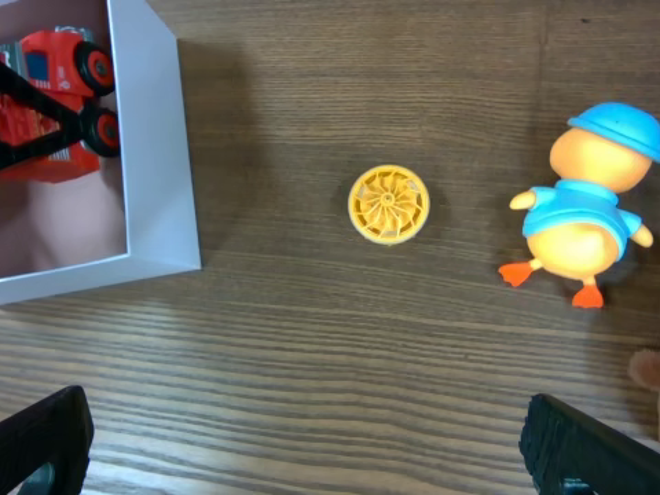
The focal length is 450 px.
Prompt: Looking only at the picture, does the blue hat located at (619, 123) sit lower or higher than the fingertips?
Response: Higher

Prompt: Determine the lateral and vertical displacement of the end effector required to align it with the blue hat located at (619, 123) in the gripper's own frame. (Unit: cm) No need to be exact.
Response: Right: 17 cm; up: 3 cm

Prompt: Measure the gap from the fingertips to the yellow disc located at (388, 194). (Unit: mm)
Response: About 208 mm

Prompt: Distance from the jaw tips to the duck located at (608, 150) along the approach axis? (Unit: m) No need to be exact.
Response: About 0.18 m

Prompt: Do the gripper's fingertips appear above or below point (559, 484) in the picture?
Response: Above

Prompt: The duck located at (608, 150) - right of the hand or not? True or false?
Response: True

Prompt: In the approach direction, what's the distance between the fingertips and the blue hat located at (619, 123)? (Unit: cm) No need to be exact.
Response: About 18 cm

